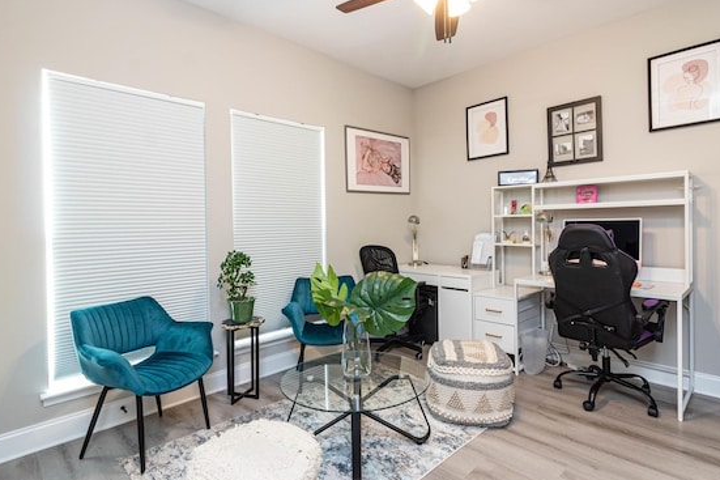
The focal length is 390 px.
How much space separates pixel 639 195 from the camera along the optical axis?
292cm

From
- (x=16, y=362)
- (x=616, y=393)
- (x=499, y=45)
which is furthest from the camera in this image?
(x=499, y=45)

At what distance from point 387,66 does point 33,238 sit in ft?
10.4

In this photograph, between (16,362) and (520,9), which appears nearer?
(16,362)

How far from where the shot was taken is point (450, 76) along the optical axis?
416 centimetres

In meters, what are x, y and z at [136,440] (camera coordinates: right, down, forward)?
(-1.31, 1.18, 2.39)

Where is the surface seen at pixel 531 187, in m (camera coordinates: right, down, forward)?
(1.57, -0.48, 3.48)

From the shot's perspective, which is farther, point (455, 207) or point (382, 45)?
point (455, 207)

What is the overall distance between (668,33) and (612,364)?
259cm

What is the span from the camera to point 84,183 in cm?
248

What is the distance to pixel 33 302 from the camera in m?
2.33

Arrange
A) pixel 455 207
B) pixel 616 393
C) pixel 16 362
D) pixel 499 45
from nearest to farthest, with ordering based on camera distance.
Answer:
pixel 16 362 < pixel 616 393 < pixel 499 45 < pixel 455 207

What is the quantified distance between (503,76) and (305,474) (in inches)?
146

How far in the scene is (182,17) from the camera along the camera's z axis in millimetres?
2841

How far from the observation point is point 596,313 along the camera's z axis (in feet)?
8.08

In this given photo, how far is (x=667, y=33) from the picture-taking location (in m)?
2.74

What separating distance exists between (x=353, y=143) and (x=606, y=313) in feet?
8.79

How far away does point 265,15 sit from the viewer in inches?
118

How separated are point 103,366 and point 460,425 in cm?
198

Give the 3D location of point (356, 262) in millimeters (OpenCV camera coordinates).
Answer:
(-30, 222, 3982)

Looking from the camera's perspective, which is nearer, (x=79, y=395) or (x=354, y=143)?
(x=79, y=395)

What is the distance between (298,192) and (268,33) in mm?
1349

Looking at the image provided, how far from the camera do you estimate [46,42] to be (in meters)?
2.34
